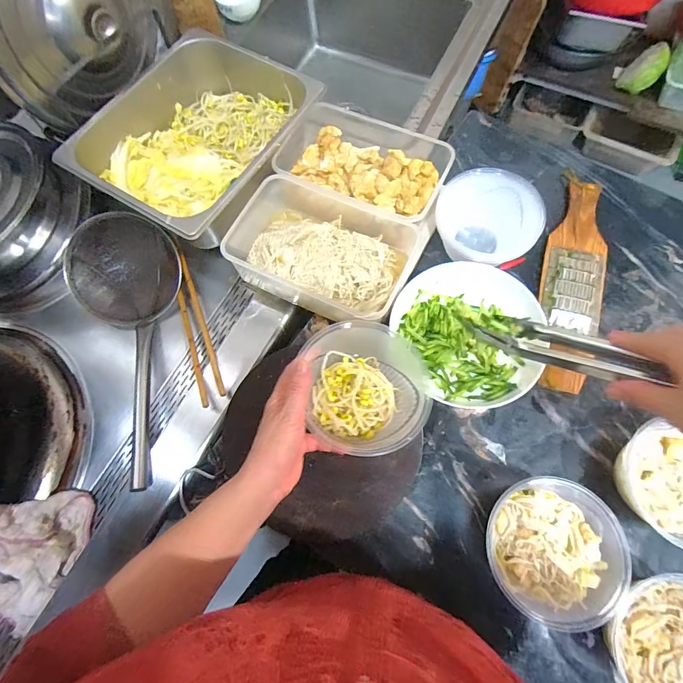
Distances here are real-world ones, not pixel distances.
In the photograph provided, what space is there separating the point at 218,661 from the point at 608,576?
1.359 feet

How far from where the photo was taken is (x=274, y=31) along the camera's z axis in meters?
0.93

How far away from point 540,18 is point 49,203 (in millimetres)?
1538

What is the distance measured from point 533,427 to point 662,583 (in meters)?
0.20

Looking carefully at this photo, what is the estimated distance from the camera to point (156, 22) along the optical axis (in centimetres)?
60.6

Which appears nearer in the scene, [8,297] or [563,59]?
[8,297]

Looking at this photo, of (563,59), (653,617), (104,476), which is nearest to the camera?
(653,617)

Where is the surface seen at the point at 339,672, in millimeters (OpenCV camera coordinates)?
(-1, 197, 227)

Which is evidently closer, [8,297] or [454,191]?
[454,191]

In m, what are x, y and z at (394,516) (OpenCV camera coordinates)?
(0.067, 0.221, 0.481)

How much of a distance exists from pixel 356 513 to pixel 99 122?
670 mm

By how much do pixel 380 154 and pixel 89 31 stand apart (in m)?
0.44

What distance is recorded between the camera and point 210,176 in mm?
598

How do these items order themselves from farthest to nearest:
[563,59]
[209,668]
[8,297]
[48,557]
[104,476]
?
[563,59]
[8,297]
[104,476]
[48,557]
[209,668]

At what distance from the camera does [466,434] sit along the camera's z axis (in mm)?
513

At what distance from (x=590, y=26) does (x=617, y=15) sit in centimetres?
9.4

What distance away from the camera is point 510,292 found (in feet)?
1.73

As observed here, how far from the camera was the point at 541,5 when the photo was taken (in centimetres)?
121.4

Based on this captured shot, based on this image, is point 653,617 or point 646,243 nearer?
point 653,617

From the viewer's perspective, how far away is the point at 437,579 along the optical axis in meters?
0.47

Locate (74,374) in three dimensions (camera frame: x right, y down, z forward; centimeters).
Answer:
(-43.5, 5.3, 62.0)

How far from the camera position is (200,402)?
53.9 cm

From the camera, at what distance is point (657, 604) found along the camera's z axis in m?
0.41
